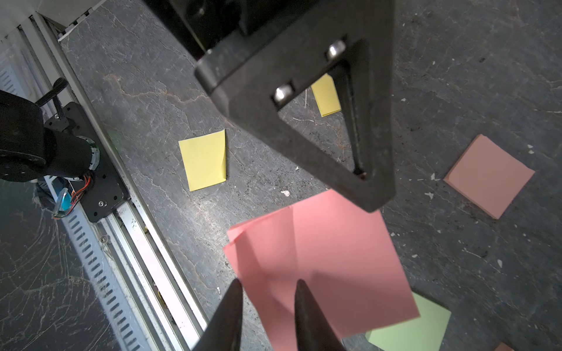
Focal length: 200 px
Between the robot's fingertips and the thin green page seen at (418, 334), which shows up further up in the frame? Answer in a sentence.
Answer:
In the frame, the robot's fingertips appear further up.
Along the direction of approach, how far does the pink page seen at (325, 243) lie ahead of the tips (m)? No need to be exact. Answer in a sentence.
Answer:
Along where the gripper points, the separation between its tips and the pink page seen at (325, 243) is 0.01 m.
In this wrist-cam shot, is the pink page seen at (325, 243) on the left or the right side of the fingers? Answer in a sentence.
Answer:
To line up with the pink page seen at (325, 243), the gripper must shift right.
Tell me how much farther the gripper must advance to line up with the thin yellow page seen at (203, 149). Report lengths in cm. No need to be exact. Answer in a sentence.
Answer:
Measured along the approach axis, the fingertips are short of the thin yellow page seen at (203, 149) by 23 cm.
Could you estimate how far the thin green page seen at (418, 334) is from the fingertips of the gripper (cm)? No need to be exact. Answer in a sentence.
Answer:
The thin green page seen at (418, 334) sits 28 cm from the gripper's fingertips.
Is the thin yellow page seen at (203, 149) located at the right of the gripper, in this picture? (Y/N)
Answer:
N
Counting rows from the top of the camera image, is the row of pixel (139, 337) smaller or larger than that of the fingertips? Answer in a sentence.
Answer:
The row number is larger for pixel (139, 337).
